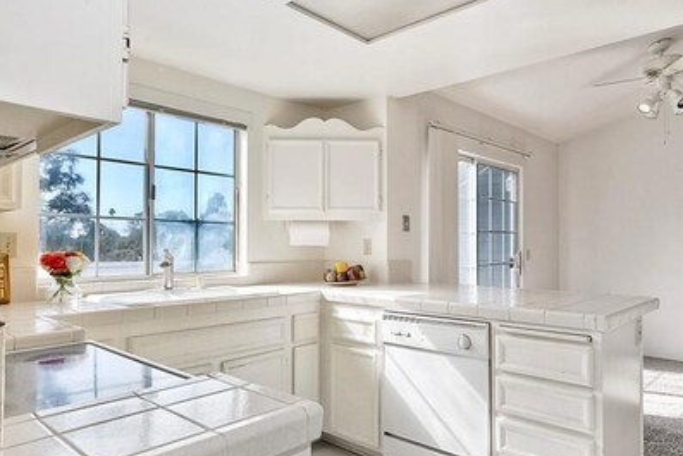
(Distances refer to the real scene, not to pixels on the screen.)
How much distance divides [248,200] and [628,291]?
4256mm

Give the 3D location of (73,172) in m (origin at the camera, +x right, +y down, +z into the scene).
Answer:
(-1.41, -0.29, 2.63)

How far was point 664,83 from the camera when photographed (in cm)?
339

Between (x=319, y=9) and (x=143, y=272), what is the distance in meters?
1.76

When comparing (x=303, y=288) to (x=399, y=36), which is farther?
(x=303, y=288)

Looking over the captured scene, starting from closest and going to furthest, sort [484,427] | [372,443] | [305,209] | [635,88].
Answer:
[484,427]
[372,443]
[305,209]
[635,88]

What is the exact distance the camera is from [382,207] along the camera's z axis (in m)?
3.34

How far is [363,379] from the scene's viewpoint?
2.72m

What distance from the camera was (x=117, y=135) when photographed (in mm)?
2794

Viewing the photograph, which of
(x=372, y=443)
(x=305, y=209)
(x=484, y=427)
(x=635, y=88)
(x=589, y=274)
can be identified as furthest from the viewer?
(x=589, y=274)

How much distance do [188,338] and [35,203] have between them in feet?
3.24

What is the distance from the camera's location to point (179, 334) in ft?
7.59

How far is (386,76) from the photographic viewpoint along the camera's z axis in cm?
305

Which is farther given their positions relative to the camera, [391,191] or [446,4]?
[391,191]

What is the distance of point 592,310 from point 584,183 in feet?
13.3

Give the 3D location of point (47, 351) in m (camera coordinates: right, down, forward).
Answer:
(-0.81, 0.34, 1.37)

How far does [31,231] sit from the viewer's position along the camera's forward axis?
2380mm

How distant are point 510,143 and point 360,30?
2.72 m

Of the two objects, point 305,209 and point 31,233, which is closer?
point 31,233

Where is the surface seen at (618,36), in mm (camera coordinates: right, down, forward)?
(1404, -963, 2444)

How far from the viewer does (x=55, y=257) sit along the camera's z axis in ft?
7.37

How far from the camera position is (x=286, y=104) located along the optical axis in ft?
11.7

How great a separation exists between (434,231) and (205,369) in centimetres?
198
